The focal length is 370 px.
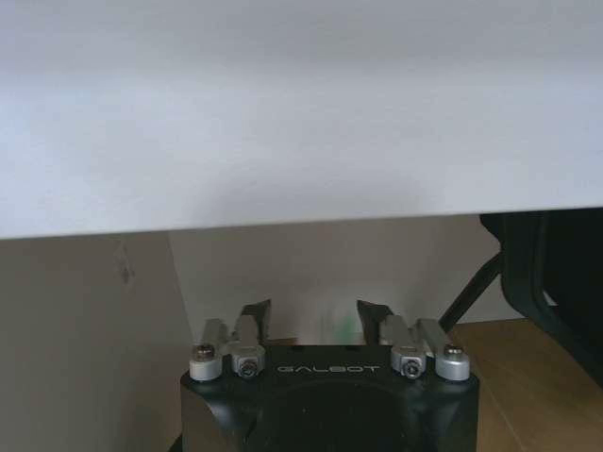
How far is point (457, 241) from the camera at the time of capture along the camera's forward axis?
73.7 centimetres

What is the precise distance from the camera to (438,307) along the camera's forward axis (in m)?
0.80

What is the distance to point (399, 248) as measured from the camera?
0.73m

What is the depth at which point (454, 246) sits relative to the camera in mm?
742

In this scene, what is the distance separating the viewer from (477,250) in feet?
2.46

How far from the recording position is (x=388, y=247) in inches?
28.38

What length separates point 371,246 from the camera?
28.19 inches
